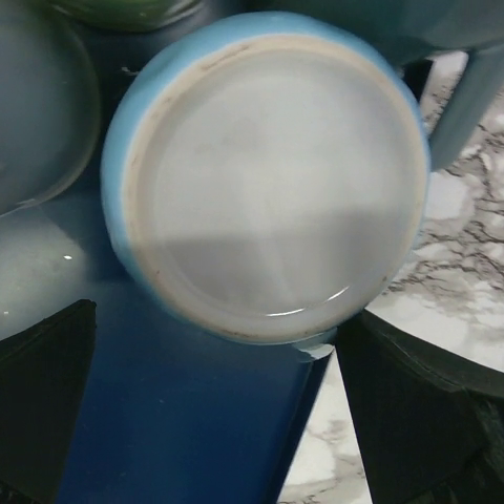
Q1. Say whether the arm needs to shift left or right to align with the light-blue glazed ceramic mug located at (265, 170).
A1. I'm going with right.

